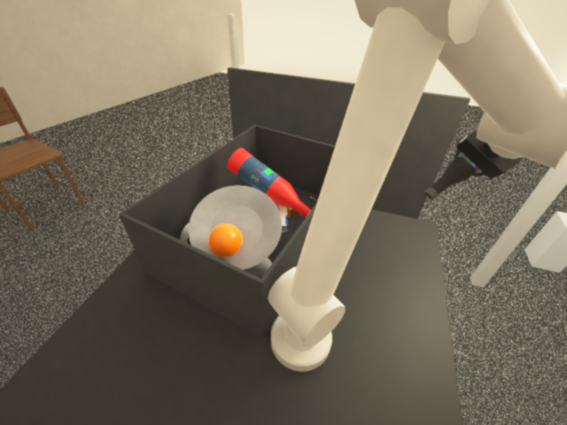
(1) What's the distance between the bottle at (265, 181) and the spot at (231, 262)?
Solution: About 26.8cm.
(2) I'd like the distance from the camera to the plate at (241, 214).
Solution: Its depth is about 76.6cm.
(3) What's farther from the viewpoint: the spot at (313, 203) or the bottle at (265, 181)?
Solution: It would be the spot at (313, 203).
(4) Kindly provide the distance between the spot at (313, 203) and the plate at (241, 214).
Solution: Roughly 40.1cm.
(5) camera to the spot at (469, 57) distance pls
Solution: Roughly 34.3cm.
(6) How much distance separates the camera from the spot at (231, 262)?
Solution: The depth is 69.8cm.
